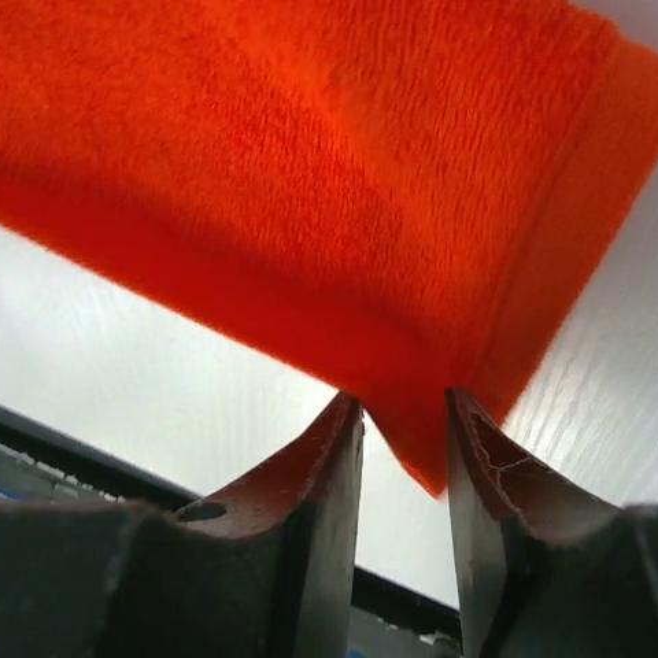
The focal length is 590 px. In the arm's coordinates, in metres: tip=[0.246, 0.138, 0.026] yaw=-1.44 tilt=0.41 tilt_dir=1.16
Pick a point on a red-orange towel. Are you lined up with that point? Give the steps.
Red-orange towel: at (344, 170)
Where the gripper would land: (420, 363)
Error right in the image ≈ -0.021 m
Error up in the image ≈ 0.049 m
Image right, in the arm's axes = (cos(yaw), sin(yaw)) = (cos(-1.44), sin(-1.44)) = (0.130, -0.991)
Image up, in the arm's axes = (-sin(yaw), cos(yaw)) = (0.991, 0.130)
Move = error right × image right + error up × image up = -0.021 × (0.130, -0.991) + 0.049 × (0.991, 0.130) = (0.046, 0.027) m
Target = tip + move = (0.246, 0.138) + (0.046, 0.027) = (0.292, 0.165) m
Distance to move = √(0.046² + 0.027²) = 0.053 m
Lined up (within 0.02 m)? 0.053 ≥ 0.02, so no
